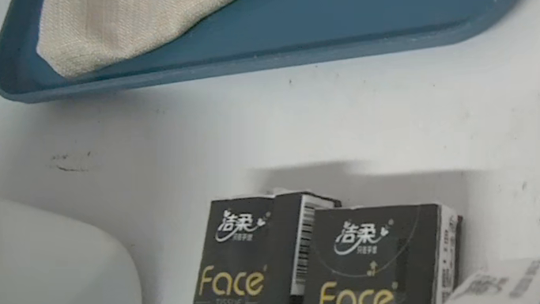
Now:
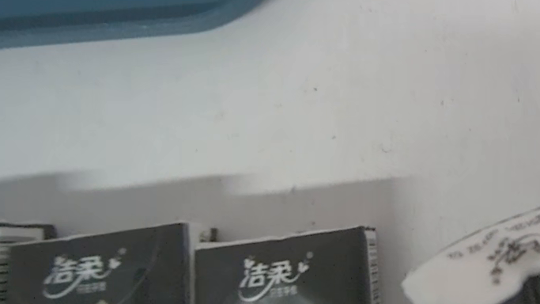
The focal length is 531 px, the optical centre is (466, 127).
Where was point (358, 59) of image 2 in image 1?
out of view
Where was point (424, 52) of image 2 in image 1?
out of view
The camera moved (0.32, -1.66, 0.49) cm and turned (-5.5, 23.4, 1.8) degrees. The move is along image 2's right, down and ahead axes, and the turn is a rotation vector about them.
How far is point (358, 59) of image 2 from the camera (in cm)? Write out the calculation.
In image 1: out of view, so can't triangulate
Estimated depth ≈ 17.6 cm
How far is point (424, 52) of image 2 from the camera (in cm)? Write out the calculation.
In image 1: out of view, so can't triangulate
Estimated depth ≈ 17.7 cm
